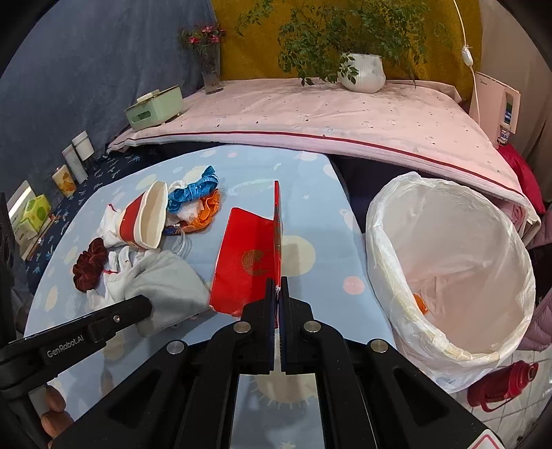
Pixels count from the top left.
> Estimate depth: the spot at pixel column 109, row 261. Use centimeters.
23.1 centimeters
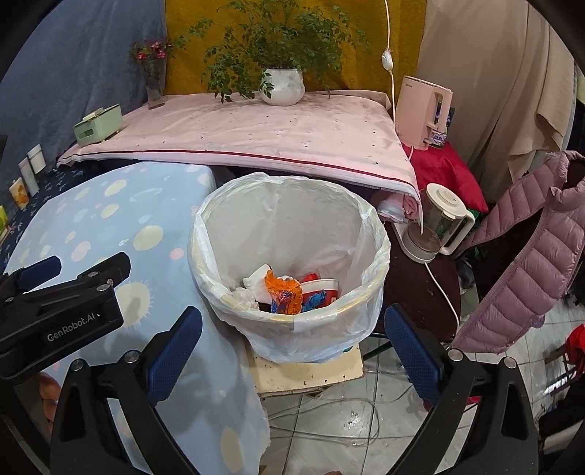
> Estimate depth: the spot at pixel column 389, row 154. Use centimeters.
42.0 centimeters
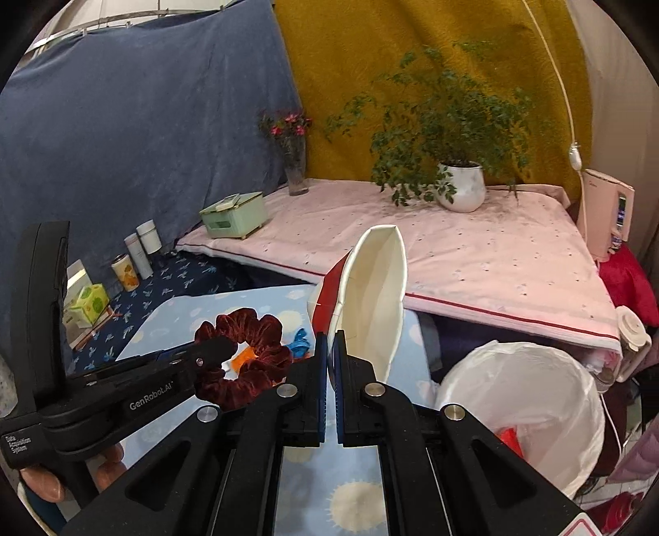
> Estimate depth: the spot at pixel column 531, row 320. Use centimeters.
30.1 centimeters
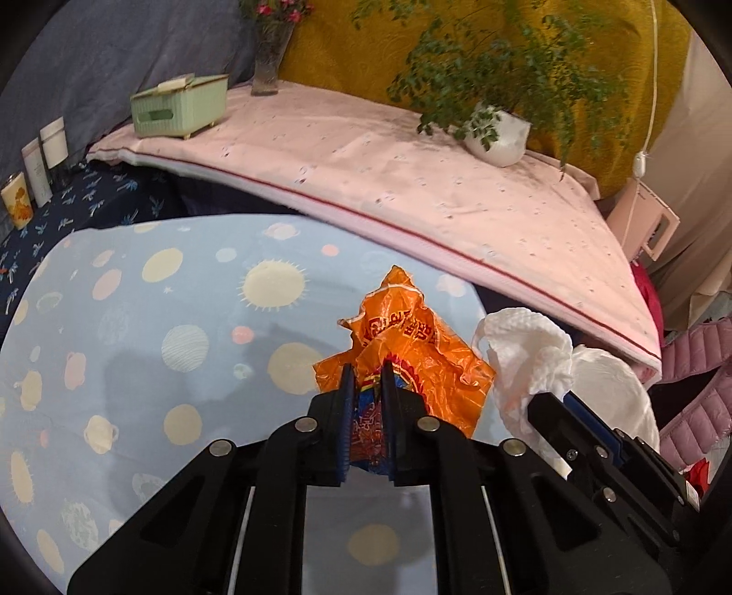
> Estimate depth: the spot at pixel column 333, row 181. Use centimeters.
33.1 centimeters
